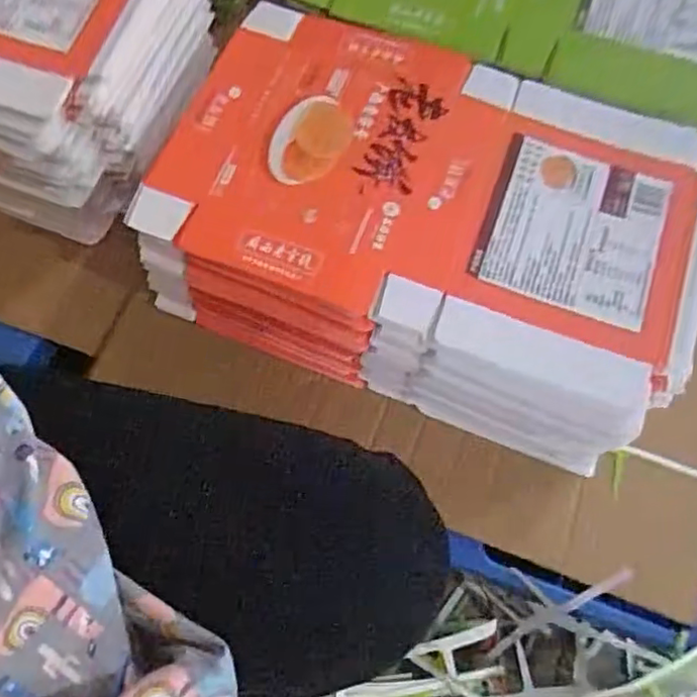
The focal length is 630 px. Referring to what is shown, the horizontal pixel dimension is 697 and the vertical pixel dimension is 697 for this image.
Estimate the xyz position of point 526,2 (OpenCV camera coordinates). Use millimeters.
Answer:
(169, -330, 636)

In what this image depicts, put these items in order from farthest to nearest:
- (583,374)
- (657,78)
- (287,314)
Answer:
(657,78) > (287,314) > (583,374)

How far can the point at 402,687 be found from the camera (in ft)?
1.742

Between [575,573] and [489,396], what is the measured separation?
176mm

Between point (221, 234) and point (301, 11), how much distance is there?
0.280m

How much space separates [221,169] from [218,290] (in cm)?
10.3

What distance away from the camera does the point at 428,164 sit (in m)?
0.564

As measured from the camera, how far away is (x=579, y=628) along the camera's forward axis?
667 mm

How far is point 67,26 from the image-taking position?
21.25 inches

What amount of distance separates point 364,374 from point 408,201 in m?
0.159

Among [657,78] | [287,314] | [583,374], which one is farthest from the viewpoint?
[657,78]

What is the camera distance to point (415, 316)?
1.684 ft

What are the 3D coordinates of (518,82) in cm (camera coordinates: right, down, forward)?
(15.6, -24.5, 60.8)

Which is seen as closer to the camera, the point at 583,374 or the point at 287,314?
the point at 583,374

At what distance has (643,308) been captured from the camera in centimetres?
52.6

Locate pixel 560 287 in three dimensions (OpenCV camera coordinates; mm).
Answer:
(172, -49, 531)

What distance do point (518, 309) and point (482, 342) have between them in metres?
0.042

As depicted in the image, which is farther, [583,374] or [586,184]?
[586,184]

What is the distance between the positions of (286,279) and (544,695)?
1.389 ft

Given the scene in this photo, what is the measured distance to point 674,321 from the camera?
1.691 feet

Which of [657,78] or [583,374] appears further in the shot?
[657,78]

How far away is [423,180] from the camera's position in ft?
1.838

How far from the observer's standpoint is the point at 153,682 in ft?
0.879
